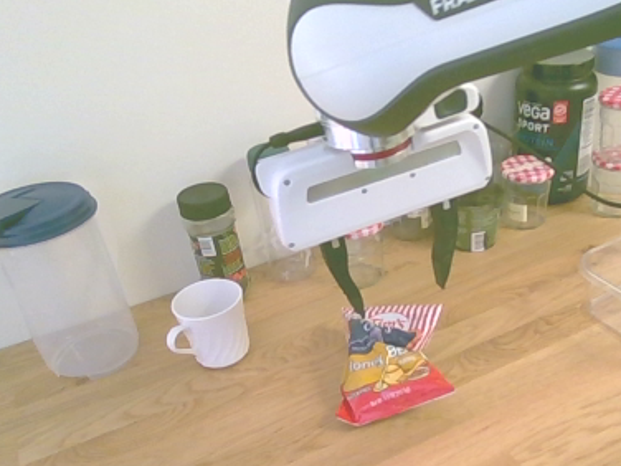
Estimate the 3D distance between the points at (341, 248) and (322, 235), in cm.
2.7
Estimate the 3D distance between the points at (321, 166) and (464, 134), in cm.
12.7
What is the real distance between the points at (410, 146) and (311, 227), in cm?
10.6
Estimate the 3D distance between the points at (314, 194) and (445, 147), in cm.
11.9
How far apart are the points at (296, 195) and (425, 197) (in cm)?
11.6
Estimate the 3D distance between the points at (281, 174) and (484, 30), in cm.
24.3
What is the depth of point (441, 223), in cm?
60.5
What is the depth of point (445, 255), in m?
0.626
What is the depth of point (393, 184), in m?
0.556
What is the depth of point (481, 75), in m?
0.329
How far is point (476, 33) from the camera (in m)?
0.315
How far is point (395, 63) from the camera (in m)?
0.341
